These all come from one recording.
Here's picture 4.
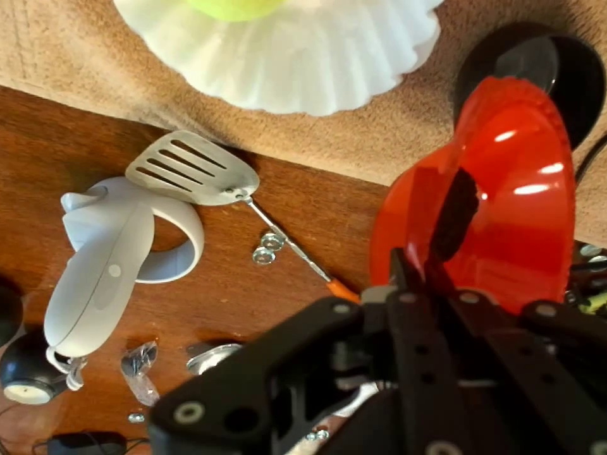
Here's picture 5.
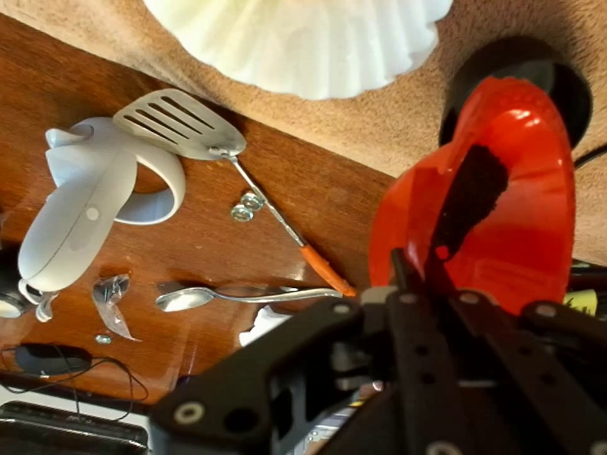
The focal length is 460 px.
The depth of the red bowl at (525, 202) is 0.214 m.
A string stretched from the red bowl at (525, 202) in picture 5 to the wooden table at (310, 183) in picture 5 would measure 0.196 m.
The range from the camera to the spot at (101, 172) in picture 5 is 0.324 m.
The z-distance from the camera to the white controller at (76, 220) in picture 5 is 0.307 m.
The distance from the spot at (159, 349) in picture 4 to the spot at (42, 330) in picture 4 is 0.119 m.
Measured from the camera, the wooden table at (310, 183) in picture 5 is 0.382 m away.
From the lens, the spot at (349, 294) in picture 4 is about 0.433 m away.
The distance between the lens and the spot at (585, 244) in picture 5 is 0.395 m.
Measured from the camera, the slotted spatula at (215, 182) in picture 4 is 0.333 m away.
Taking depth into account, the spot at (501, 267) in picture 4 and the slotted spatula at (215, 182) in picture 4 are 0.201 m apart.
